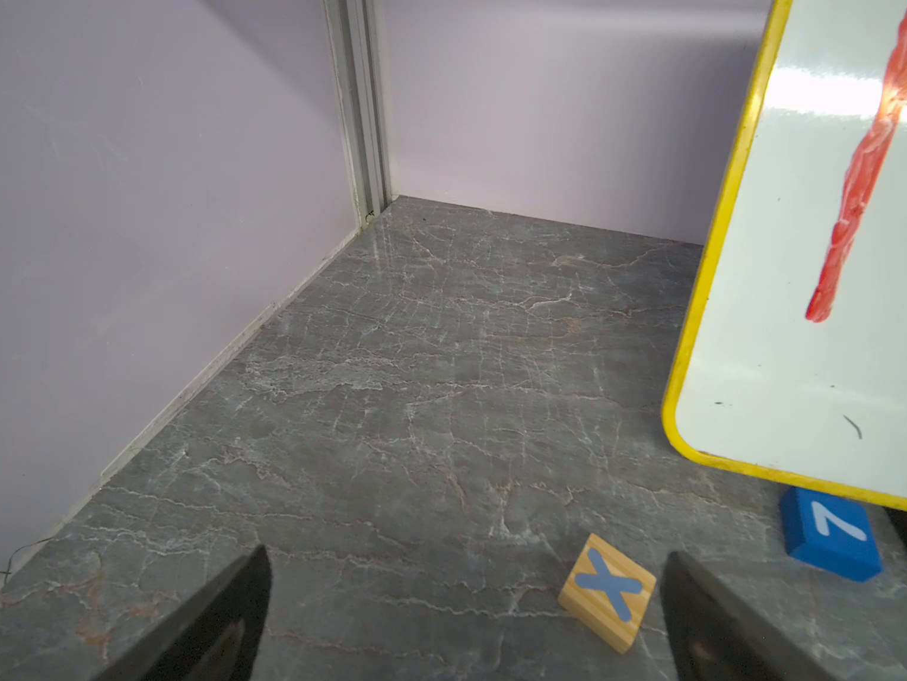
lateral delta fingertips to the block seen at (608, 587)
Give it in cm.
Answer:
Right 6.6 centimetres
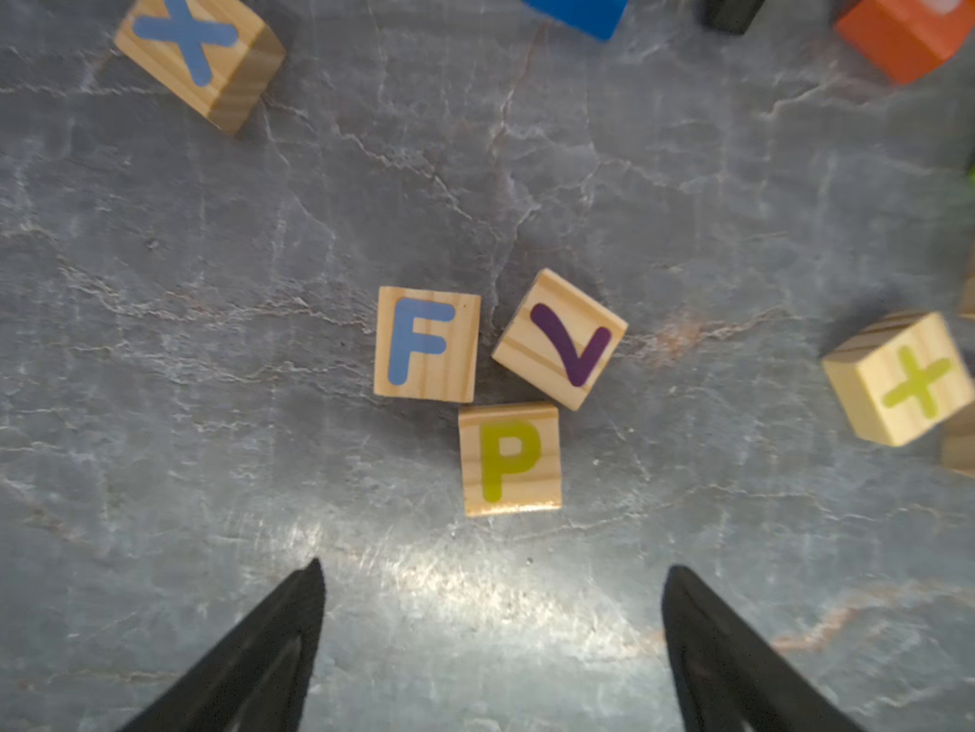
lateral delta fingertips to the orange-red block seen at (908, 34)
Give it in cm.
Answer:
Right 12.5 centimetres
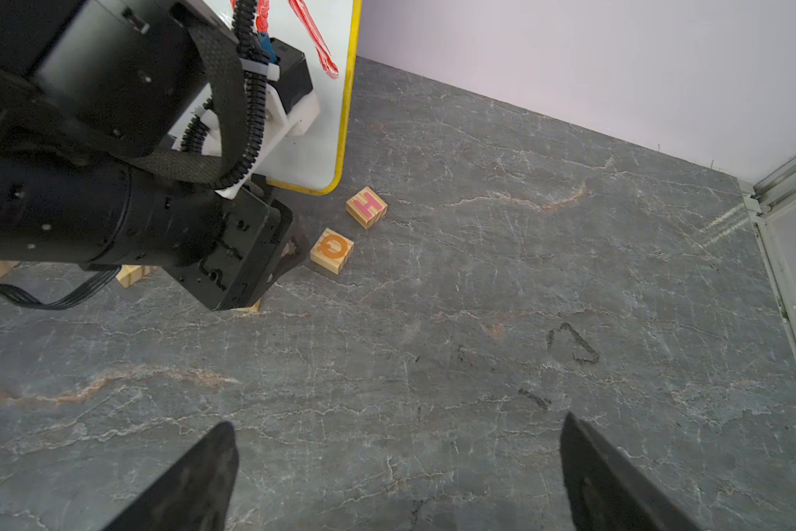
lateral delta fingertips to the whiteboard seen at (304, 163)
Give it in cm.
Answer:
Left 9.0 centimetres
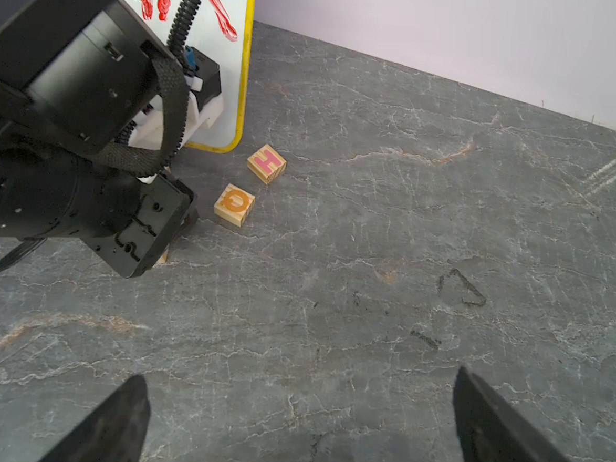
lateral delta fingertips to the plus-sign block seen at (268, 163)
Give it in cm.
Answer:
Left 3.6 centimetres
